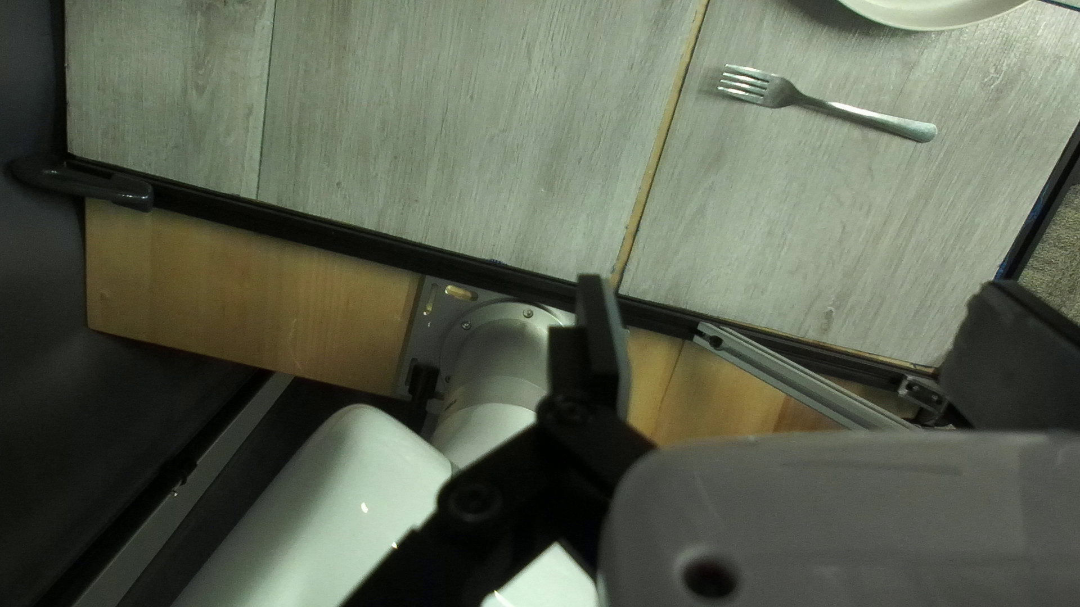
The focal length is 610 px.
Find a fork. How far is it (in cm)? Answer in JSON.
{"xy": [751, 85], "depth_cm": 46.5}
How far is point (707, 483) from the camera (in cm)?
7.5
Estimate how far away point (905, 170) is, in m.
0.484
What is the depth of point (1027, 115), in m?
0.467
